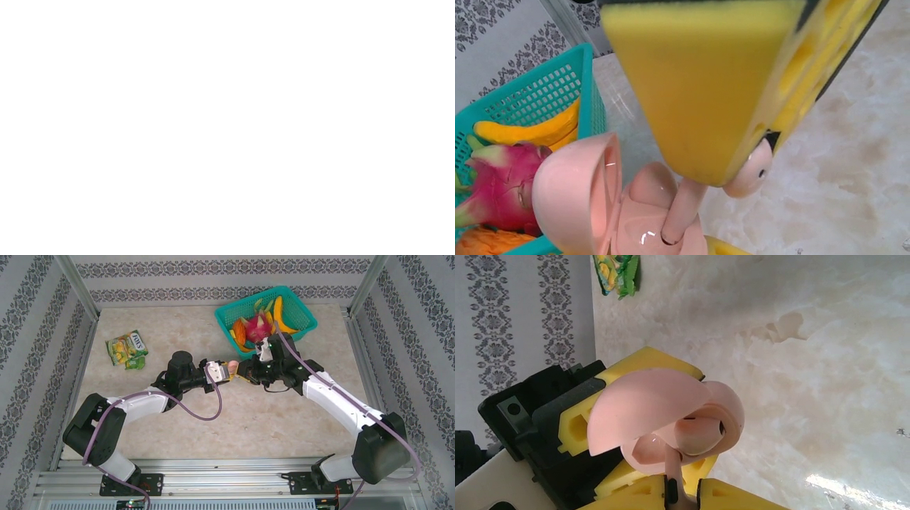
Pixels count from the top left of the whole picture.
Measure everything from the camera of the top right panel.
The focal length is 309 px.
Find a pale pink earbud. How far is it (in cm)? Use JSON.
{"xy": [751, 168], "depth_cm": 6.7}
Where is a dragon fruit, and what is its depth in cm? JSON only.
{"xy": [503, 180], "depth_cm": 31.7}
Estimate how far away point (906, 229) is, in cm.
21.5
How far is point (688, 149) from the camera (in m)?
0.065
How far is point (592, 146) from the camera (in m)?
0.073
